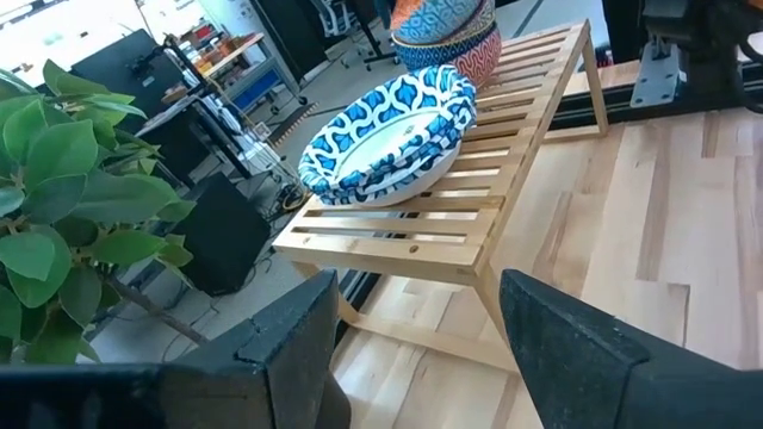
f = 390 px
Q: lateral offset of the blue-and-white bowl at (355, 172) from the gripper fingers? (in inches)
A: 1.3 left
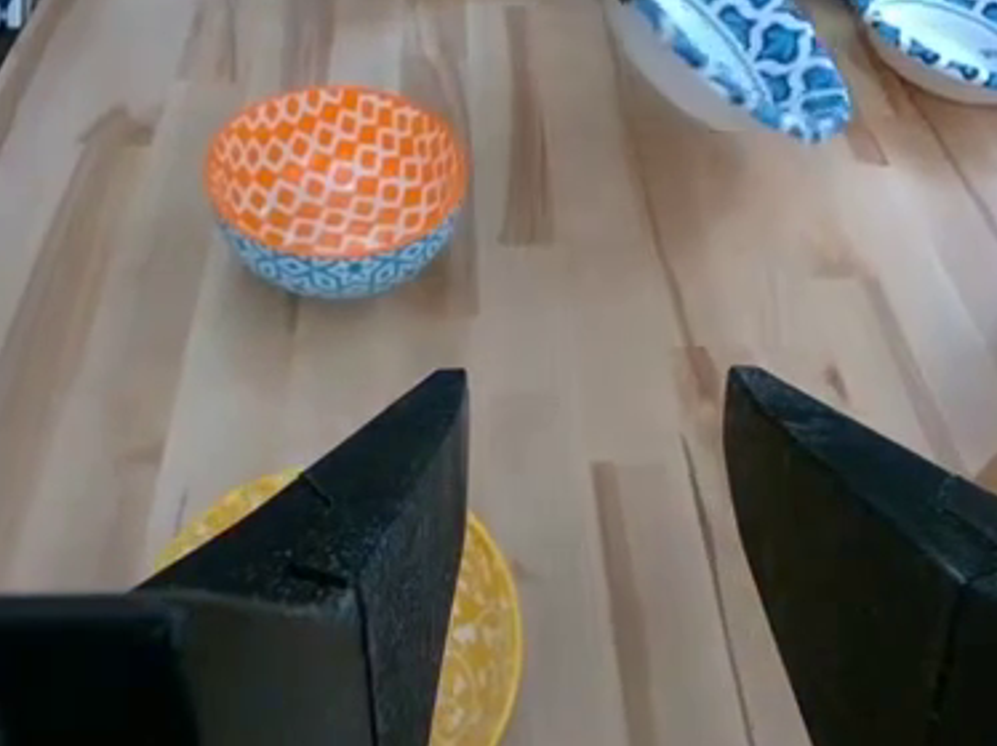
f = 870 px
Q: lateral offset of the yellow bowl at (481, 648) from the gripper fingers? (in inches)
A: 1.1 left
